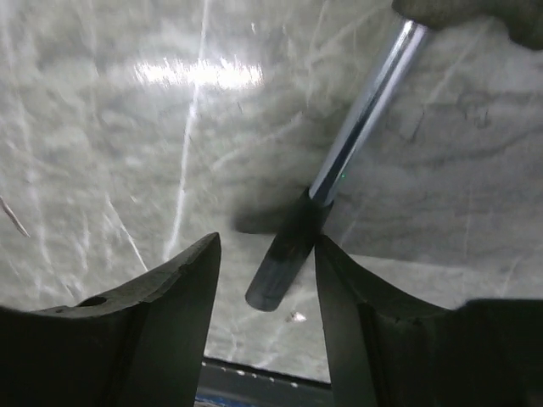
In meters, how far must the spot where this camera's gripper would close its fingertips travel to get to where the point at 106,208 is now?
0.089

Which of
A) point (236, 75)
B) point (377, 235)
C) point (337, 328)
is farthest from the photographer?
point (377, 235)

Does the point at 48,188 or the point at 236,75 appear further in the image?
the point at 48,188

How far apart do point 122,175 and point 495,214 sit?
0.516 ft

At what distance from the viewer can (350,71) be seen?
103 mm

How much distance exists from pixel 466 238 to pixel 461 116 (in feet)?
0.171

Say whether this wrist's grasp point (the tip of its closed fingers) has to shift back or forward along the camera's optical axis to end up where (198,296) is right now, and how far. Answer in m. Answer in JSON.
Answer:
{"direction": "back", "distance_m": 0.039}

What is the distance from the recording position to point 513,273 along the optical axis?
0.442ft

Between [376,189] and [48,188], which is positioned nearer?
[376,189]

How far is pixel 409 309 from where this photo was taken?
6.9cm

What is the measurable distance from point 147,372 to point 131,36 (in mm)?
105

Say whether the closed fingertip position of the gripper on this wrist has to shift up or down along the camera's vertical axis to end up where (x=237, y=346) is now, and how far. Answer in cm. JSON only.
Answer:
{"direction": "down", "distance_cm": 8.1}

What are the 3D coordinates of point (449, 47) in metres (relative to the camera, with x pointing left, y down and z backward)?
(-0.048, -0.044, -0.093)

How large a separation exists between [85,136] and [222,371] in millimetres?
200

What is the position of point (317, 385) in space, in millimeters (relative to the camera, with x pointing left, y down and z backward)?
(-28, 131, -236)

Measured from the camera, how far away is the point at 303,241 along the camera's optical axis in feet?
0.463

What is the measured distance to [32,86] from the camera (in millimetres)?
136

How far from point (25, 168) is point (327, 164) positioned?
0.155 meters

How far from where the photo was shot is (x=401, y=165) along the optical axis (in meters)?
0.118

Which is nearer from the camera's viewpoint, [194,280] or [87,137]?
[194,280]

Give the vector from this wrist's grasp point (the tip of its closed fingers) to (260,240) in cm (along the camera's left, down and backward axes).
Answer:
(0.3, 0.0, -1.0)

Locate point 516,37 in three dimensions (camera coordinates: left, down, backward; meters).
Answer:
(-0.064, -0.044, -0.088)

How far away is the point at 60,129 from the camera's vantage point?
0.147 m

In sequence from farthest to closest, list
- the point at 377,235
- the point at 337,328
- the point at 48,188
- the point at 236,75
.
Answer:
the point at 48,188
the point at 377,235
the point at 236,75
the point at 337,328

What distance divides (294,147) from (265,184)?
22 mm

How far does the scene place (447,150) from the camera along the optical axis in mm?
111

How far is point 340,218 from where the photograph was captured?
139 mm
